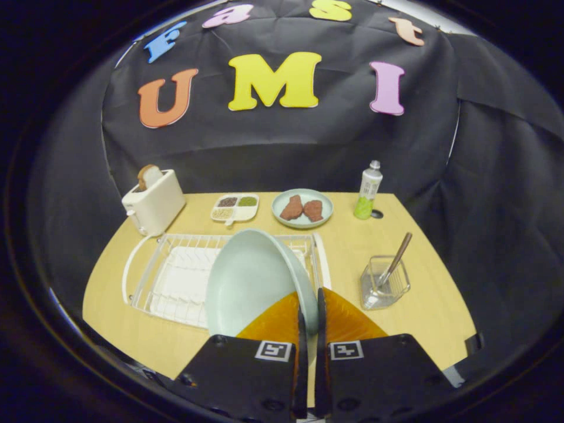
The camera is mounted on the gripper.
Locate a pale green plate with one point. column 252, row 282
Please tell me the depth of the wooden desk seen at column 431, row 305 as seen from the camera. Reply in plain English. The wooden desk seen at column 431, row 305 is at a depth of 288 mm.
Where along the depth axis is pixel column 195, row 271, counting from the camera? Reply in plain English. In camera coordinates, pixel column 195, row 271 has a depth of 419 mm.
Looking at this photo, what's the depth of pixel column 349, row 323? Reply in plain English. Seen from the camera, pixel column 349, row 323 lies at a depth of 83 mm.
Of the green-blue plate seen at column 303, row 222 and pixel column 250, row 304, which lies nearer to the camera? Reply in plain English. Of the green-blue plate seen at column 303, row 222 and pixel column 250, row 304, nearest the camera position is pixel column 250, row 304.
